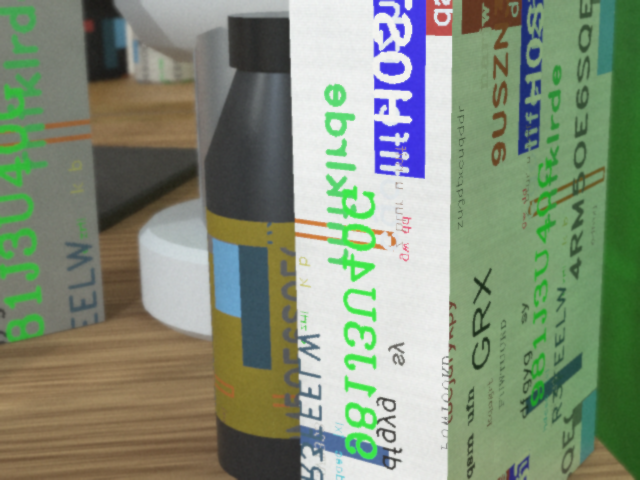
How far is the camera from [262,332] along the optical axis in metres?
0.284

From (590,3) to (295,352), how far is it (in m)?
0.114

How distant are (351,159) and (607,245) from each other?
2.204ft

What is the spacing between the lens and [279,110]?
0.274 meters

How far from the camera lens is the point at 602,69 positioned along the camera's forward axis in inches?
10.96

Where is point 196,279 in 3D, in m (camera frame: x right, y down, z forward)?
(-0.045, 0.014, 0.400)

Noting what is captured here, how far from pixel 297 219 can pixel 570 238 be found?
0.077 m

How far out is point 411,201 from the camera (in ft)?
0.725

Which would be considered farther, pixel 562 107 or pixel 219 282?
pixel 219 282

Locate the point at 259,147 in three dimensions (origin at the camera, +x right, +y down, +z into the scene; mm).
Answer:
(-15, -23, 274)

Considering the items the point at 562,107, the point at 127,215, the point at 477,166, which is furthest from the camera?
the point at 127,215

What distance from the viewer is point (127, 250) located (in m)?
0.537

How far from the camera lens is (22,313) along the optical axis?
0.410 meters

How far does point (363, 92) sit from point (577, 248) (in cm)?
8.7

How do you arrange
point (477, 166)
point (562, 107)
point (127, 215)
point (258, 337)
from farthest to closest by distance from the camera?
point (127, 215)
point (258, 337)
point (562, 107)
point (477, 166)

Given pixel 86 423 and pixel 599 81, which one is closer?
pixel 599 81

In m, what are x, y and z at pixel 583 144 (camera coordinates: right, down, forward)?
(0.066, -0.024, 0.274)

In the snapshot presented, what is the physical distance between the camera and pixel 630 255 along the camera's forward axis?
82.0cm

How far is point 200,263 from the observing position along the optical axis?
397 mm

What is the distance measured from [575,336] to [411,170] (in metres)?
0.092

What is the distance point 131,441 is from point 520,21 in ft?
0.563

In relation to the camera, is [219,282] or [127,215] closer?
[219,282]

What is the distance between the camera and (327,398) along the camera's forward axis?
245 mm
